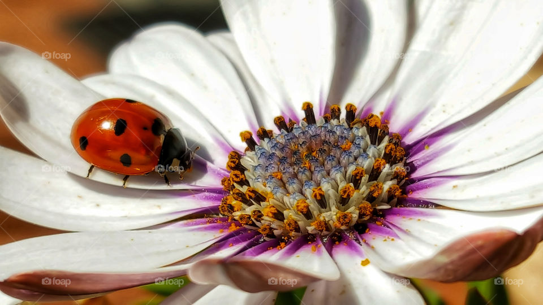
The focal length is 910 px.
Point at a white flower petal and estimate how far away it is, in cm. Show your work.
Location: (189, 74)
Edge pixels: (134, 36), (257, 123)
Span in pixels = √((257 - 134)² + (123 - 36)²) = 151 px
Real span ≈ 1.1 cm
Depth = focal length · real span / span in pixels = 910 · 1.1 / 151 = 6.6 cm
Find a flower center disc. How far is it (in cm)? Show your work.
Location: (314, 175)
Edge pixels: (222, 199), (404, 153)
Span in pixels = √((404 - 222)² + (199 - 153)²) = 188 px
Real span ≈ 1.2 cm
Depth = focal length · real span / span in pixels = 910 · 1.2 / 188 = 5.8 cm
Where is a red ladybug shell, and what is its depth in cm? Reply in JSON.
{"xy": [120, 135], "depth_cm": 5.9}
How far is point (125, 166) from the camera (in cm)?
5.9
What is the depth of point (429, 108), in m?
0.06
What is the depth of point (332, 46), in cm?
6.5
